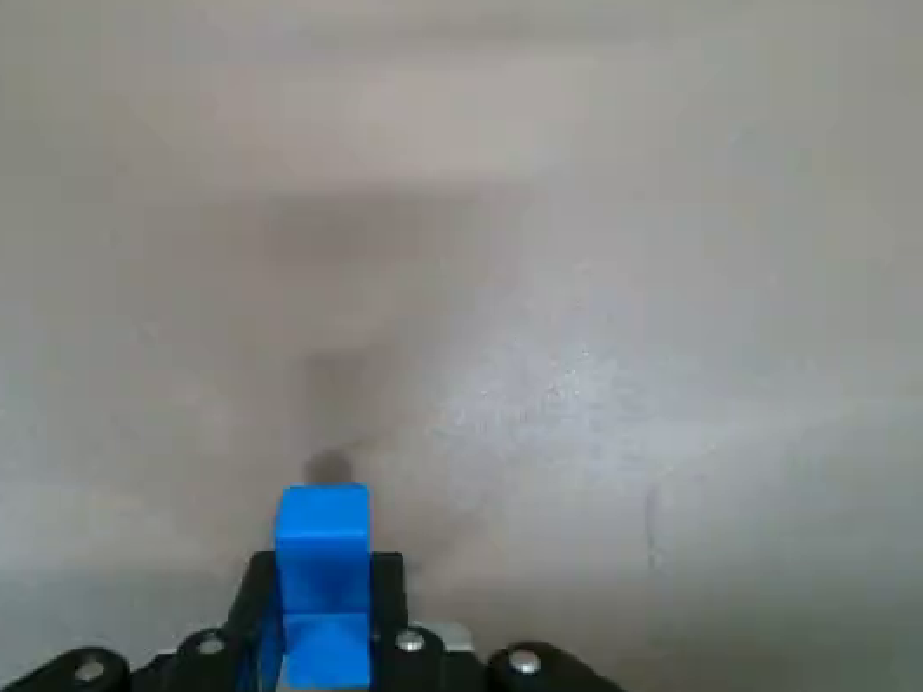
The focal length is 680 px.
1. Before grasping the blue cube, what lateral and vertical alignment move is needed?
0.0in to the left; 0.8in up.
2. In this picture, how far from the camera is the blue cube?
Roughly 5.2in.
